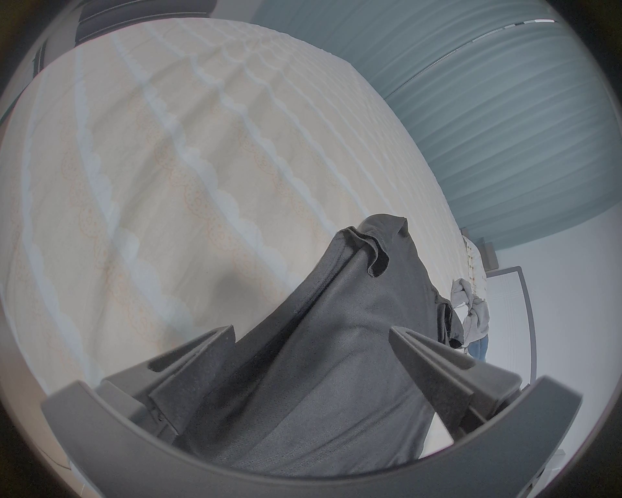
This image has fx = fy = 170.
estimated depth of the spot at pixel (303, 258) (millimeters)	148
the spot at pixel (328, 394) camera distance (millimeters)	121
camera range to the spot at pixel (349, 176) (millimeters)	226
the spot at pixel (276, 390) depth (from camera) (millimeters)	97
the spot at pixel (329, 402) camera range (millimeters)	119
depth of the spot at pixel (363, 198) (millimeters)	233
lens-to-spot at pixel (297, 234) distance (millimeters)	151
